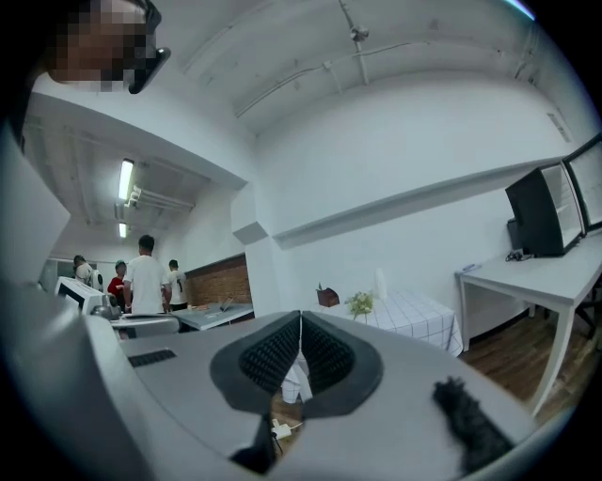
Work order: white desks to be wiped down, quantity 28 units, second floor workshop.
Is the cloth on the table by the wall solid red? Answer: No
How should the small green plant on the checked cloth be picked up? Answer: Gently, without crushing the leaves
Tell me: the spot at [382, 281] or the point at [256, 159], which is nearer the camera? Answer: The spot at [382, 281]
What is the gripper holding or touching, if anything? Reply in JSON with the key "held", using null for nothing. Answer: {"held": null}
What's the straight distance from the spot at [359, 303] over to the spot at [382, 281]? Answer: 0.26 metres
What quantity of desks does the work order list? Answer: 28 units
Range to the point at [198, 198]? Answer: 2.59 metres
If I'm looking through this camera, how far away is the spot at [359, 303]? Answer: 0.73 metres
